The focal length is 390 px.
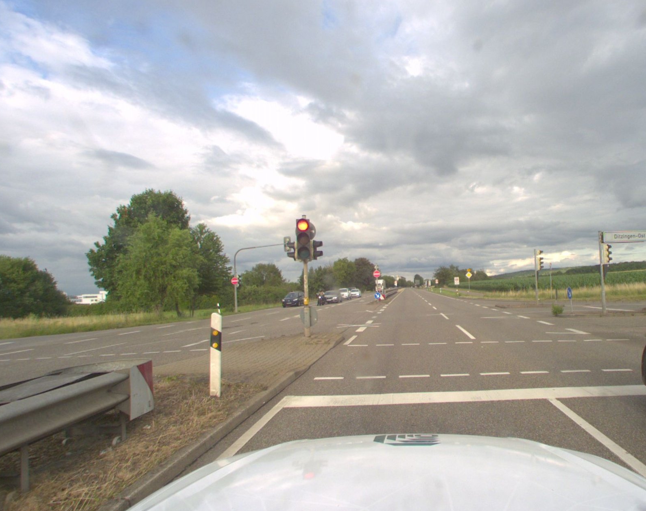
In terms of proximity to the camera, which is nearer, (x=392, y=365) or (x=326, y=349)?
(x=392, y=365)

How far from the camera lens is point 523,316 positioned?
56.6 feet

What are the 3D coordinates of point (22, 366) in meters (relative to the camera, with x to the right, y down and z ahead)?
(-7.63, 2.92, 11.93)

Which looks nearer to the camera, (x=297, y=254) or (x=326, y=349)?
(x=326, y=349)

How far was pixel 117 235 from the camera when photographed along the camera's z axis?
3859 centimetres

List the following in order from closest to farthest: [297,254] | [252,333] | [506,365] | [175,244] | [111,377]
[111,377] < [506,365] < [297,254] < [252,333] < [175,244]

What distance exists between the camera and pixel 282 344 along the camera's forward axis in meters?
10.5

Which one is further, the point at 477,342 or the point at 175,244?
the point at 175,244

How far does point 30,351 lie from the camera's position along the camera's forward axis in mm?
16498

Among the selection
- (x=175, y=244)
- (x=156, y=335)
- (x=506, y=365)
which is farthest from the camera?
(x=175, y=244)

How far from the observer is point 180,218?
43059 millimetres

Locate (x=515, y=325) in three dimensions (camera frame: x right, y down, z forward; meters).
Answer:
(7.31, 2.58, 13.71)

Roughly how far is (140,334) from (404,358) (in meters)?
16.0

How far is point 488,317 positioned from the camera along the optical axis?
17.5 m

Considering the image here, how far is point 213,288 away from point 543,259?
102 ft

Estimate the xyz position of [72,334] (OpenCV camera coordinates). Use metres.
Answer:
(-13.70, 4.54, 25.25)

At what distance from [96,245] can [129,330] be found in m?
17.5

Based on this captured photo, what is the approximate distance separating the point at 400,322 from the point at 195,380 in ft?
37.8

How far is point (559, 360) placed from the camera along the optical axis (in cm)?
685

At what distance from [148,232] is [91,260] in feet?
27.1

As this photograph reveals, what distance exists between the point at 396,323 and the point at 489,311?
8.60 metres

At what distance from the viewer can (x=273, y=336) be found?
44.8 ft

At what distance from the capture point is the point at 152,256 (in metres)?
35.2
